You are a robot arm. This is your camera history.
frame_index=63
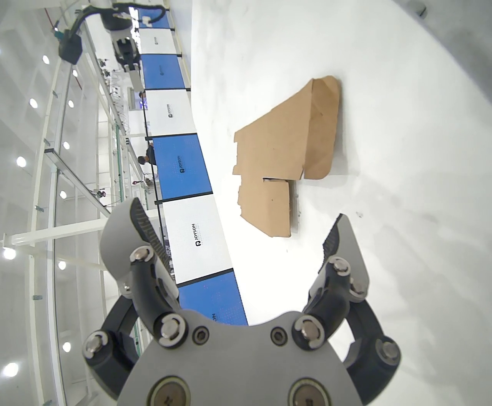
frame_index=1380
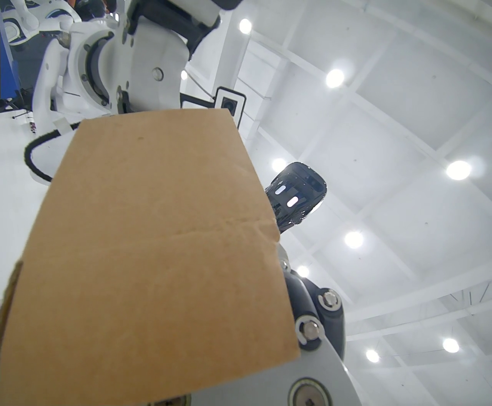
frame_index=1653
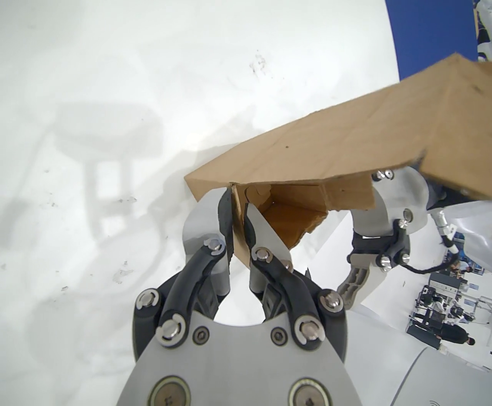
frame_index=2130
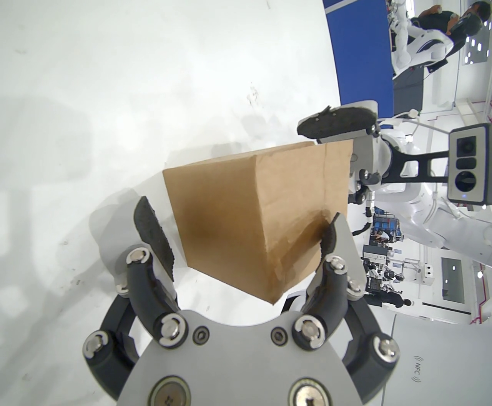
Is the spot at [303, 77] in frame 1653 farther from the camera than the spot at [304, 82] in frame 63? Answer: yes
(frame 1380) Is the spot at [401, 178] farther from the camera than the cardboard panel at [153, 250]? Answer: yes
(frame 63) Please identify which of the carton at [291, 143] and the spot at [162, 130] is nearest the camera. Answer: the carton at [291, 143]
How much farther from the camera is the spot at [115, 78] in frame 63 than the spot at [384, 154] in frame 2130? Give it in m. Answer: 5.35 m
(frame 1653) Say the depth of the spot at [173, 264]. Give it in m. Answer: around 0.18 m
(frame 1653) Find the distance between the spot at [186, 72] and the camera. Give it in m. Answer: around 0.16 m
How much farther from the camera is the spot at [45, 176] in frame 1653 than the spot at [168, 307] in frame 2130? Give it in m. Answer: 0.05 m
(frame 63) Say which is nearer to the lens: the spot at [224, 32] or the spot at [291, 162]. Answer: the spot at [291, 162]
